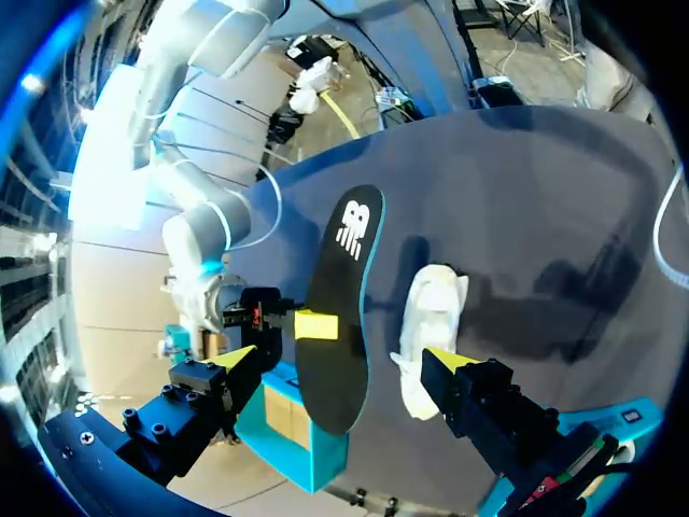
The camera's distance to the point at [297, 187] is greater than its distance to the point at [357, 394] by 20 inches.
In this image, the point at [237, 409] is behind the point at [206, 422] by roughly 1 inch.
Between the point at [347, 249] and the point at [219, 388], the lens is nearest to the point at [219, 388].
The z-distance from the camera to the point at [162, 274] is 61 inches.
